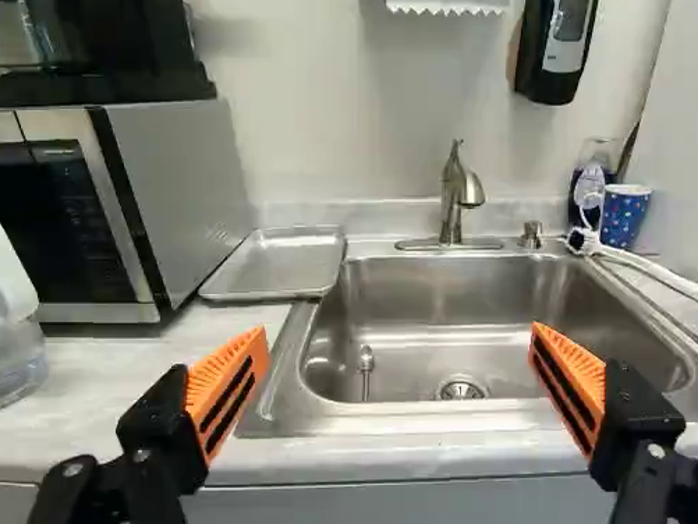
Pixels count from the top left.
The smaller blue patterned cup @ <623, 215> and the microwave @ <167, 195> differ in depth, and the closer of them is the microwave.
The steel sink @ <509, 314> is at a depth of 0.756 m.
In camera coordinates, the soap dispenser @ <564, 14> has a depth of 0.559 m.
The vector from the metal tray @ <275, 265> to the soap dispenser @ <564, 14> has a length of 0.745 m.
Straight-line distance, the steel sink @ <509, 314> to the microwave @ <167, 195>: 0.724 m.
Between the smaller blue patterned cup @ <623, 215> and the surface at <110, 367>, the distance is 0.941 m.
